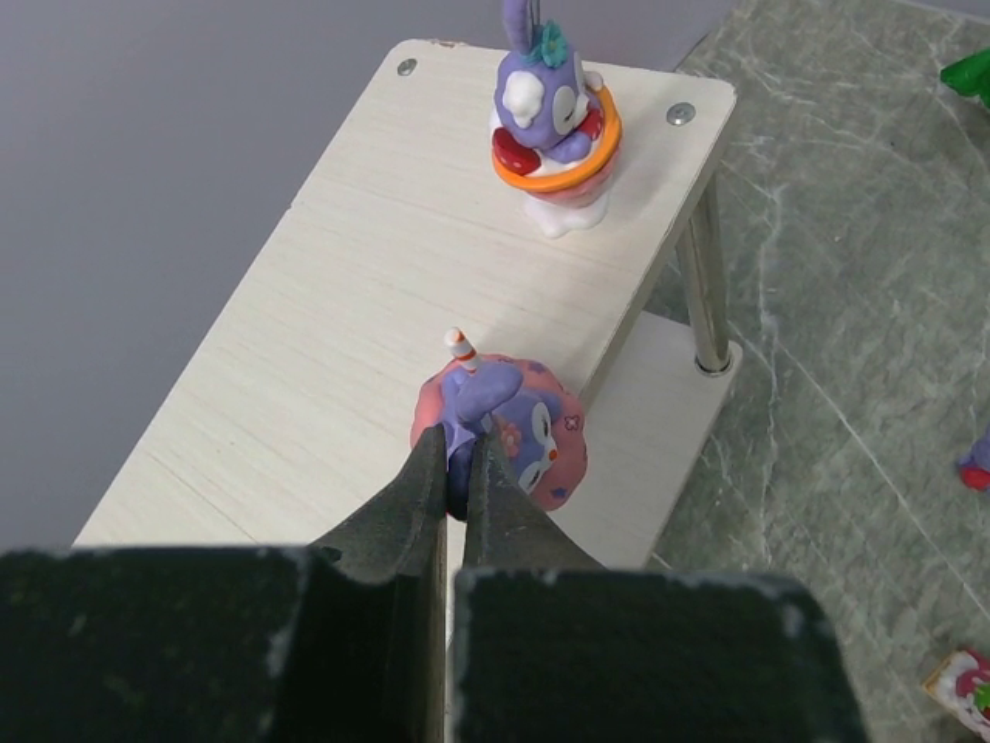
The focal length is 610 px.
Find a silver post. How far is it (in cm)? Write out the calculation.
Pixel: (699, 246)
Edge pixels: (682, 279), (722, 275)
Size in pixels = sqrt((722 - 682)^2 + (279 - 275)^2) = 40 px
Physical size: about 2.4 cm
Depth = focal length * physical size / size in pixels = 610 * 2.4 / 40 = 36.6 cm
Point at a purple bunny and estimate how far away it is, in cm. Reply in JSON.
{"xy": [545, 99], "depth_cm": 19.1}
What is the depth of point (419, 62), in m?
0.329
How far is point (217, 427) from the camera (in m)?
0.289
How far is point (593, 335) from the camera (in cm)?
23.4
